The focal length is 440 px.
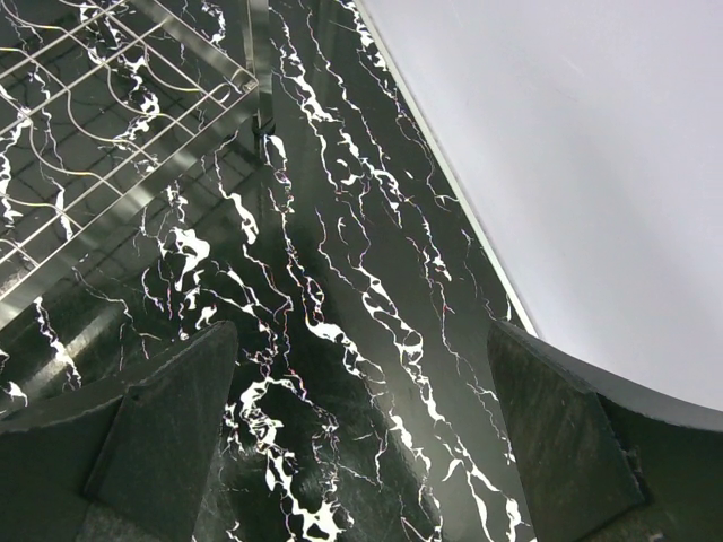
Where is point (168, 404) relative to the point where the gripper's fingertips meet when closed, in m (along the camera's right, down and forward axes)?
(-0.042, 0.010, -0.050)

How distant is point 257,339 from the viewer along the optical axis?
1.237 ft

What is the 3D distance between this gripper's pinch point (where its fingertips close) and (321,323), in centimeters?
24.6

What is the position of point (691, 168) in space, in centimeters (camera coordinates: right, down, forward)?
(19.7, -6.5, 26.4)

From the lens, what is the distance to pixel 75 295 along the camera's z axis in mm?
360

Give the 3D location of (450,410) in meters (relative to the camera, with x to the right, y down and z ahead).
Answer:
(0.074, 0.119, 0.391)

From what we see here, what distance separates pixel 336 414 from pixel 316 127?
280 mm

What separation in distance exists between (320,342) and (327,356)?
0.043ft

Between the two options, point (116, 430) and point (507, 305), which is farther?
point (507, 305)

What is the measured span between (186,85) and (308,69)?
12.5 centimetres

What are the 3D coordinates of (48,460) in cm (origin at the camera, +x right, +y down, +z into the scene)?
(-4.5, 2.6, 6.2)

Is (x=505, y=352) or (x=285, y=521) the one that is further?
(x=285, y=521)

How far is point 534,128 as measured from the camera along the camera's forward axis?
0.36 metres

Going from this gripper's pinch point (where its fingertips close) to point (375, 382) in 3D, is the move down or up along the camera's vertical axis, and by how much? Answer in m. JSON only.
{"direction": "down", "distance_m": 0.073}

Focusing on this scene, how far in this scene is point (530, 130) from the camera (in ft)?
1.20

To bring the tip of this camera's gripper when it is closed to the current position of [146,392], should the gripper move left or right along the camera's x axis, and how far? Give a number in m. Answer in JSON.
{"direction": "left", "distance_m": 0.043}

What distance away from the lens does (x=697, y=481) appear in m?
0.06

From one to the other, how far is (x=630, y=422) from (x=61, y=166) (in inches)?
18.17

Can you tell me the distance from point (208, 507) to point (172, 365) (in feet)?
0.95

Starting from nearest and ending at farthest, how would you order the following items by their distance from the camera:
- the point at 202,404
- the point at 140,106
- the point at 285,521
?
the point at 202,404, the point at 285,521, the point at 140,106

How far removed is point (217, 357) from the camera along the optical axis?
131 mm

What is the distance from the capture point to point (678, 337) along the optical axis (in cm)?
31.2

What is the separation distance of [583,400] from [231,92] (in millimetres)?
449

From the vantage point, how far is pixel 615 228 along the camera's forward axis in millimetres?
327

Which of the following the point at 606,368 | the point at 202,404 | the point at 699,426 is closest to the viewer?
the point at 699,426

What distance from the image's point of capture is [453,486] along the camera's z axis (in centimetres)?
37.3
